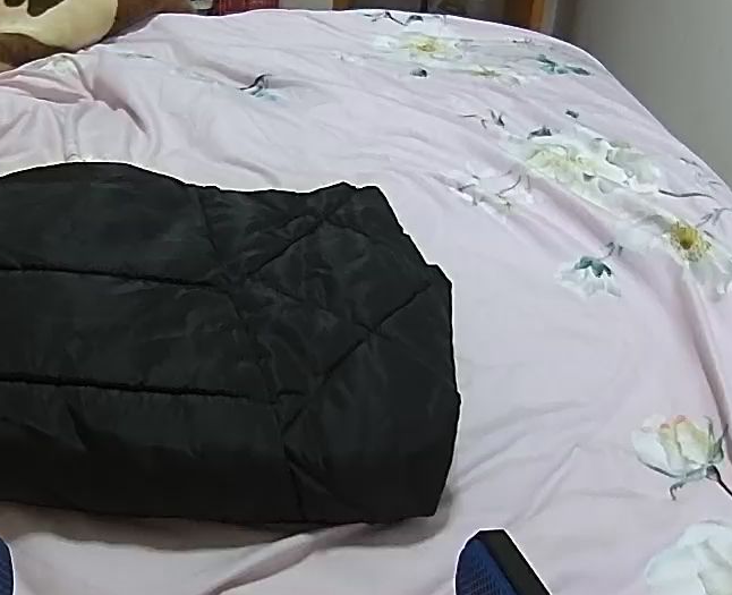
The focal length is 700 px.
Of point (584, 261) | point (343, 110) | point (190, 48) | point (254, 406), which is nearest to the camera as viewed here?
point (254, 406)

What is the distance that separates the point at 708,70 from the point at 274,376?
1900mm

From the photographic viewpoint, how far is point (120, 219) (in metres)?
0.44

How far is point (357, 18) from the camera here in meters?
1.33

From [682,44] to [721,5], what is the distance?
237 mm

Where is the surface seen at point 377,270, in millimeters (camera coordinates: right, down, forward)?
(8, -17, 447)

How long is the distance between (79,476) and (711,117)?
1952 mm

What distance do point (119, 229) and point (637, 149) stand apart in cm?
64.8

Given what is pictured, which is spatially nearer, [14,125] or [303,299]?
[303,299]

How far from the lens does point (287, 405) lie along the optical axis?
0.36m

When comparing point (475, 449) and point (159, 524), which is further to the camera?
point (475, 449)

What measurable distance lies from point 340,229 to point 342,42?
2.677 feet

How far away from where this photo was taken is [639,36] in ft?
7.18

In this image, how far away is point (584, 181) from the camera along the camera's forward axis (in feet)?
2.46

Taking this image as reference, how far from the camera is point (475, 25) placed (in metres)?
1.37

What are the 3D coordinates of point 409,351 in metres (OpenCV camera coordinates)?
(0.025, 0.031, 0.402)

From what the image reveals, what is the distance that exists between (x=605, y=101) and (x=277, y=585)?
0.90 m

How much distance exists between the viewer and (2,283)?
38.1 cm

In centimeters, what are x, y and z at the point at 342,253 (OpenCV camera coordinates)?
(-1.5, -2.9, 45.3)

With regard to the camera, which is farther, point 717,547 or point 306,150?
point 306,150

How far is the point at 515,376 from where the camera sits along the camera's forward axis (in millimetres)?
510

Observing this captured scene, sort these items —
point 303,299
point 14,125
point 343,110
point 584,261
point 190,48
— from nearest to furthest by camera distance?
1. point 303,299
2. point 584,261
3. point 14,125
4. point 343,110
5. point 190,48

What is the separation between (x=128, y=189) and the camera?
0.46 m
